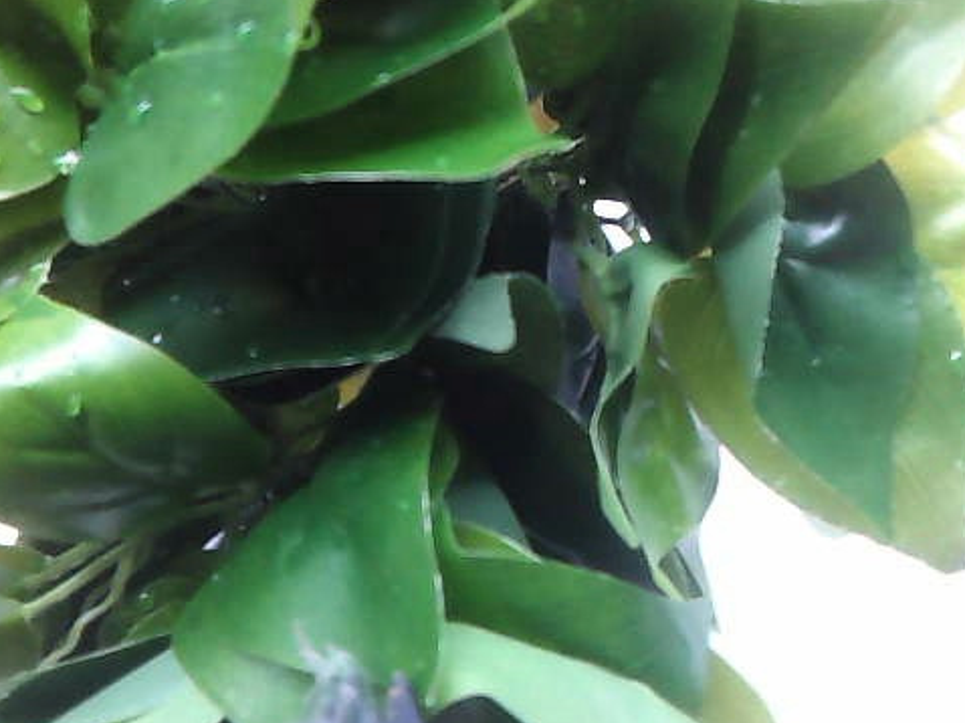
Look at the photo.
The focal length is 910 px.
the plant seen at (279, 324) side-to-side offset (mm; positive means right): -18
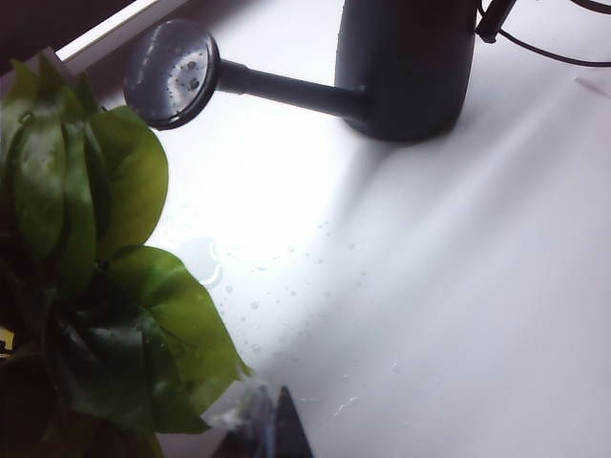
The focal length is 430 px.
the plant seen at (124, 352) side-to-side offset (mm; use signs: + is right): -61
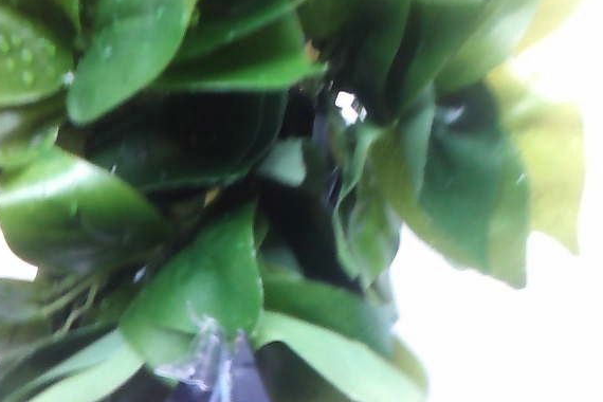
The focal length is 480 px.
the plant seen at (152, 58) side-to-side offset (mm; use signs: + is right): -17
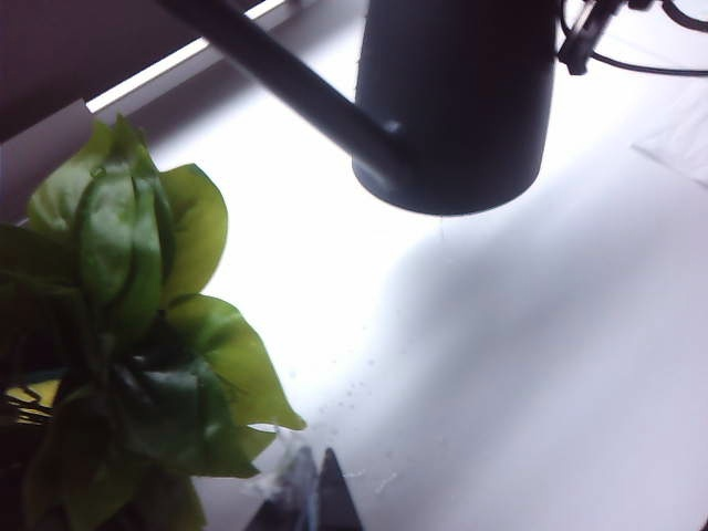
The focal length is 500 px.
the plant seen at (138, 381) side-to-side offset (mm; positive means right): -77
